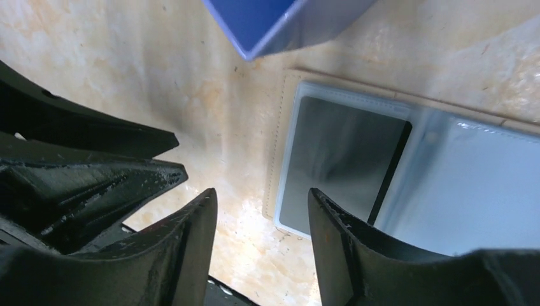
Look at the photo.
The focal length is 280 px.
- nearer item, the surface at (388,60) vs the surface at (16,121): surface at (388,60)
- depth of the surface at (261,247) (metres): 0.217
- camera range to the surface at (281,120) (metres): 0.166
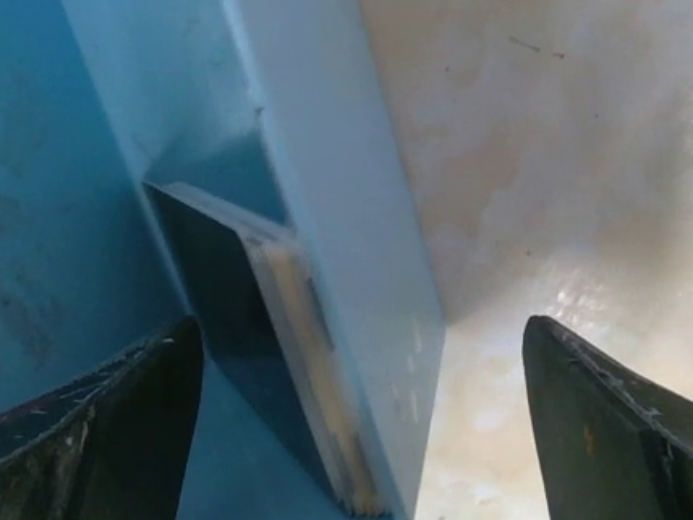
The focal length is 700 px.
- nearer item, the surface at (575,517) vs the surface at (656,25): surface at (575,517)
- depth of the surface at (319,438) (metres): 0.129
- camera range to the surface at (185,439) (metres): 0.135
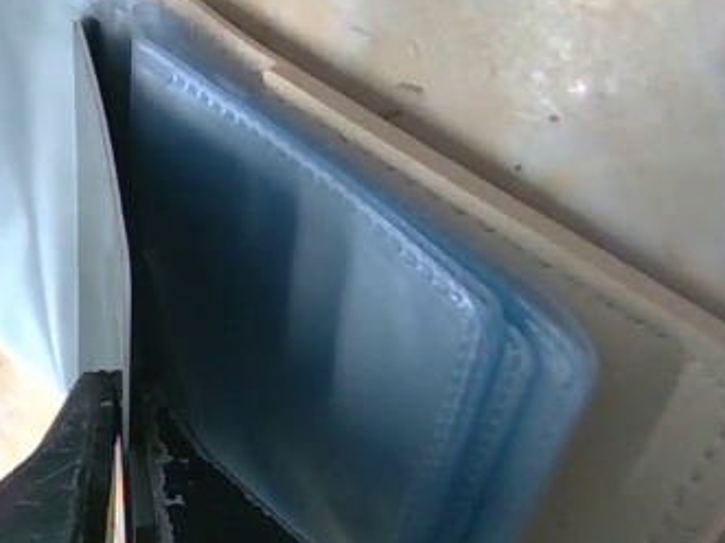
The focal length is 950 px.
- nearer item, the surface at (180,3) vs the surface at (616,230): surface at (616,230)
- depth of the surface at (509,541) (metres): 0.097
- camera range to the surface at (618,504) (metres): 0.093
